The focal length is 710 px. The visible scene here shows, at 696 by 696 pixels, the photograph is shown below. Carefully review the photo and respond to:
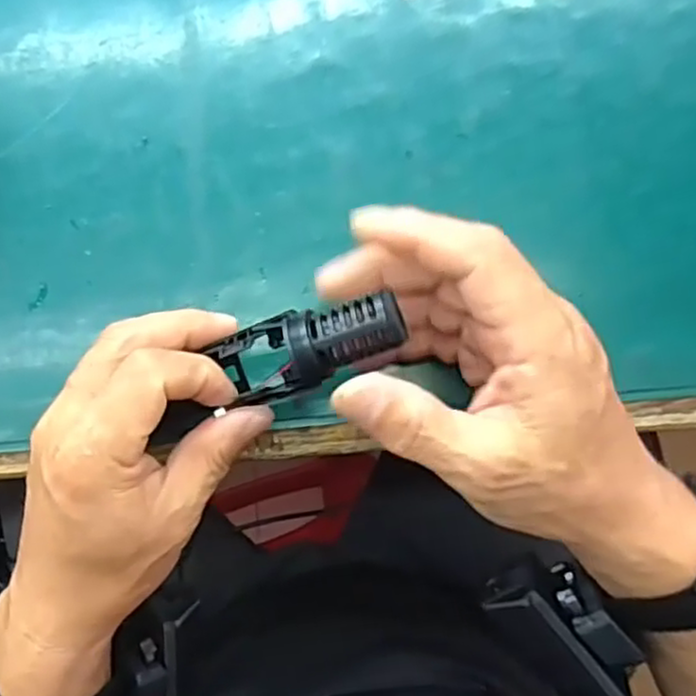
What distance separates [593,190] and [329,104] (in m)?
0.126

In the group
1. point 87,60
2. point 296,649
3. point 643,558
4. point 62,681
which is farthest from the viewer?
point 296,649

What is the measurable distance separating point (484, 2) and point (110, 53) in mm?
178

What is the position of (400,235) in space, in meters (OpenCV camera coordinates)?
(0.016, -0.038, 0.263)

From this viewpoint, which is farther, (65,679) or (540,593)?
(540,593)

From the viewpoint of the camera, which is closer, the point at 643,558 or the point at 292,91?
the point at 643,558

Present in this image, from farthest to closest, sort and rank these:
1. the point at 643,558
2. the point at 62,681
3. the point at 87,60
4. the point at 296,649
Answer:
the point at 296,649 > the point at 87,60 > the point at 643,558 > the point at 62,681

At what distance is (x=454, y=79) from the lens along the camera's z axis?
1.175 feet

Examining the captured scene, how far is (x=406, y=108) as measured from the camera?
35.5cm

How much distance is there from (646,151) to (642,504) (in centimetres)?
16.6

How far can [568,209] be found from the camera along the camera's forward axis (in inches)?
14.06

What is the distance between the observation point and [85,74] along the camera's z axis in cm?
34.7

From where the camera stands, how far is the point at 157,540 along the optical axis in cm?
26.4

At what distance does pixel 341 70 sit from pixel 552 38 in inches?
3.75

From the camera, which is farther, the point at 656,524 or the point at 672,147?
the point at 672,147

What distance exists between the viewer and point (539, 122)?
358 mm

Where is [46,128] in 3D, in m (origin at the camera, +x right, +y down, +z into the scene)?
(-0.152, -0.109, 0.343)

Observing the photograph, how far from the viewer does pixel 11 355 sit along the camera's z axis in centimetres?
33.0

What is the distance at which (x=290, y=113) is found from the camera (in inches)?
13.83

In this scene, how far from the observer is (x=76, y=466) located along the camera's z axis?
24.2 cm

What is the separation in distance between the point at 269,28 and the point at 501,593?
28.1cm

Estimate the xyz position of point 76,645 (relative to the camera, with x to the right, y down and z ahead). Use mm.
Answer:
(-107, 118, 260)

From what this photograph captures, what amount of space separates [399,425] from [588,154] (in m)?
0.173
